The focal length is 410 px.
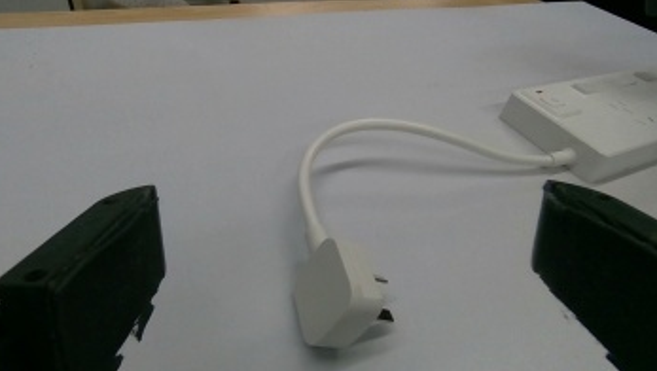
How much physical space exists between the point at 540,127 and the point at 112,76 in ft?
1.066

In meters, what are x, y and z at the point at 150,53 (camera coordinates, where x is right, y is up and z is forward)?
(-0.153, 0.113, 0.339)

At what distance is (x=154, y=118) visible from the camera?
0.896 ft

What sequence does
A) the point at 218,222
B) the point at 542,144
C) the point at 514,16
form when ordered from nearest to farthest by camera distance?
the point at 218,222
the point at 542,144
the point at 514,16

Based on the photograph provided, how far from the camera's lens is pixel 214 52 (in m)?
0.358

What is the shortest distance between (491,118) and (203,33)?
27.2 centimetres

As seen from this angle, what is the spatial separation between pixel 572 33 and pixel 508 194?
0.388 meters

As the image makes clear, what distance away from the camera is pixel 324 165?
0.863ft

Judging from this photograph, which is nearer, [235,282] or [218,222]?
[235,282]

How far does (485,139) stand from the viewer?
1.033ft

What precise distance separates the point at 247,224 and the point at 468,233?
0.408 feet

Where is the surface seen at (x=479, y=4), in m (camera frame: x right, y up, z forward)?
(0.229, 0.275, 0.628)

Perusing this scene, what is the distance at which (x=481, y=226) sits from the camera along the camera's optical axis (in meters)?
0.244

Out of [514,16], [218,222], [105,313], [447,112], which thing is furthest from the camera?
[514,16]

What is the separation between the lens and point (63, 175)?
222 millimetres

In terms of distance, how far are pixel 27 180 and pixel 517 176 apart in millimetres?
302

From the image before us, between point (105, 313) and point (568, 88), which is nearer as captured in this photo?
point (105, 313)

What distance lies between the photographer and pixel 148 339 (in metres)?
0.164

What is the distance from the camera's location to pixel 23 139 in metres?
0.238

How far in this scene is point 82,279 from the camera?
6.1 cm

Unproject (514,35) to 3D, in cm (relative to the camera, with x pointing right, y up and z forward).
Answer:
(22.1, 18.0, 49.8)

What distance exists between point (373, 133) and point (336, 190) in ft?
0.231
